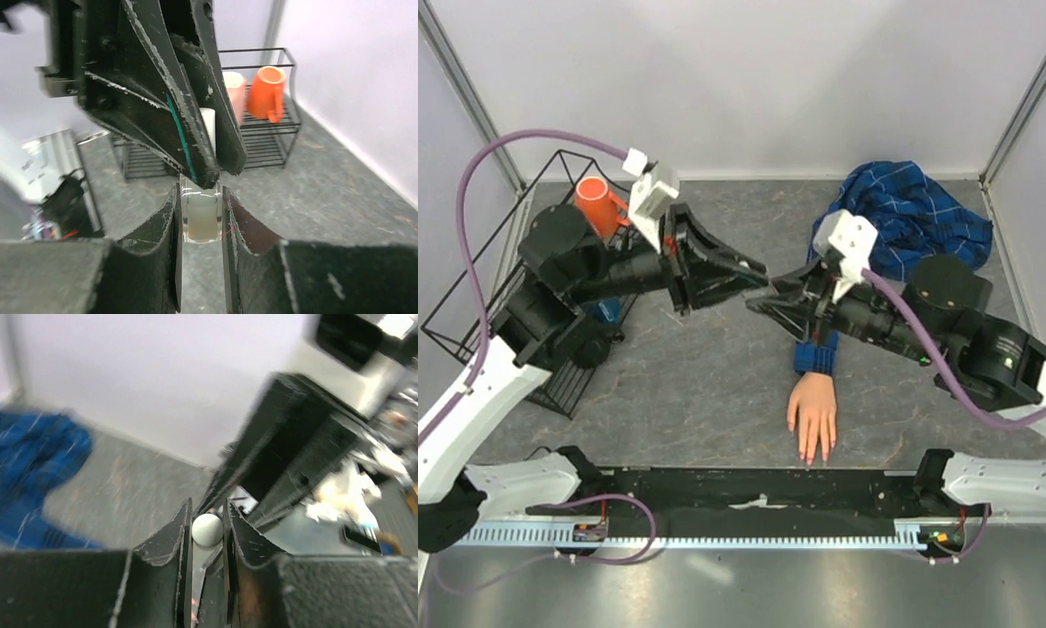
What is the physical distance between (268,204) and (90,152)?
1.667ft

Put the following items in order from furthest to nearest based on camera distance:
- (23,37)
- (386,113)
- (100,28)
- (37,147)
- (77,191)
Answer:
(37,147) → (386,113) → (23,37) → (77,191) → (100,28)

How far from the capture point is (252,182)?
0.675 m

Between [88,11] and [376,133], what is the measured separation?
77.8cm

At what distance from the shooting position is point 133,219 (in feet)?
1.960

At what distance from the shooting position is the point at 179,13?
124 millimetres

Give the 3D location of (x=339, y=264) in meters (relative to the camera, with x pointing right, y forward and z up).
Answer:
(0.018, 0.035, -0.015)

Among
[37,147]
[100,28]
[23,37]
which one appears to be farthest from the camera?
[37,147]

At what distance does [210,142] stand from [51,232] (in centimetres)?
59.9

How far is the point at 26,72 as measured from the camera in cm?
60.7

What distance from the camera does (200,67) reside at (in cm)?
12.6

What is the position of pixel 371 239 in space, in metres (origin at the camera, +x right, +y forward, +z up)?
(0.378, 0.585, -0.190)

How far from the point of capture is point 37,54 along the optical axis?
591 mm

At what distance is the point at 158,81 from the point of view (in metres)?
0.117

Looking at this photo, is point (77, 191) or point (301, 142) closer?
point (77, 191)

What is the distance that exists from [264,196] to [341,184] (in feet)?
0.712

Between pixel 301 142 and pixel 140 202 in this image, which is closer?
pixel 140 202

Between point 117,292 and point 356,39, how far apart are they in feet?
2.632

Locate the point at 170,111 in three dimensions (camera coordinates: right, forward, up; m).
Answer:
(-0.018, 0.120, 0.021)

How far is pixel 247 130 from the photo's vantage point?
0.791m

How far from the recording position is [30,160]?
1.433 ft

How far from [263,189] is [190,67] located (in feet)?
1.872

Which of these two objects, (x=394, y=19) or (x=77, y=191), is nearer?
(x=77, y=191)
